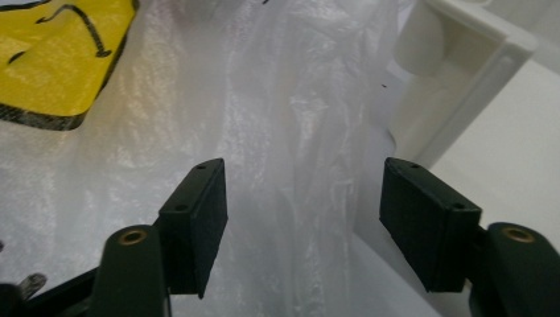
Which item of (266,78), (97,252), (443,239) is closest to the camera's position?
(443,239)

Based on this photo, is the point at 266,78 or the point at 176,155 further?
the point at 266,78

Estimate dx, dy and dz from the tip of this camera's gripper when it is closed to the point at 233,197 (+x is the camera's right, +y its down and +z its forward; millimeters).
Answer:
(-29, 11, 15)

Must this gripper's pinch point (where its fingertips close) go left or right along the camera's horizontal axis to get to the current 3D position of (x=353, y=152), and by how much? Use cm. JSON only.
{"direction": "right", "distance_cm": 2.9}

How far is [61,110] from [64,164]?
0.033 meters

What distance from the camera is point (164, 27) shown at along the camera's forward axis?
0.178m

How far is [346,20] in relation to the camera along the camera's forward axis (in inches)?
7.71

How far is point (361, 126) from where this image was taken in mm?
155

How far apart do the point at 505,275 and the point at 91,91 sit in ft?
0.584

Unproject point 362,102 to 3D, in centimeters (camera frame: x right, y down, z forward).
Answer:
(4.7, -3.2, 16.4)

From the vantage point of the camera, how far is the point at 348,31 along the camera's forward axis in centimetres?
19.2

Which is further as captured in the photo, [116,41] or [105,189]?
[116,41]

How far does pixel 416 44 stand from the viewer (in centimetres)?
9.1

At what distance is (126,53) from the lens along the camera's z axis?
165 millimetres

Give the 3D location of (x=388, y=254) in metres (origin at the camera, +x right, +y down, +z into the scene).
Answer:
(0.046, 0.041, 0.121)

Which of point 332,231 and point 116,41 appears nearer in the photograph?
point 332,231

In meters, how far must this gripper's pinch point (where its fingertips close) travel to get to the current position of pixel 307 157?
0.030

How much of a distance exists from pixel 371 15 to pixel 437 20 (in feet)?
0.461

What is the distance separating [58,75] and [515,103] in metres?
0.263

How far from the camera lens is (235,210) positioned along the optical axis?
0.124m

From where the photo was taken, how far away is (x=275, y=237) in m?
0.120

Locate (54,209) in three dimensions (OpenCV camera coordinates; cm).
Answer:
(-9.2, 2.1, 11.7)

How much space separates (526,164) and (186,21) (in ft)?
0.696

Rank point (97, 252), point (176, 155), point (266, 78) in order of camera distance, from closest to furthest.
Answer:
point (97, 252) < point (176, 155) < point (266, 78)

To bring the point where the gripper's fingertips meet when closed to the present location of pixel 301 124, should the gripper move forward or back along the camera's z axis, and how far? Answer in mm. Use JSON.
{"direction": "forward", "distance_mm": 39}

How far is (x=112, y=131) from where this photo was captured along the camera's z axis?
0.453ft

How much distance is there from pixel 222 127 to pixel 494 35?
11.2 centimetres
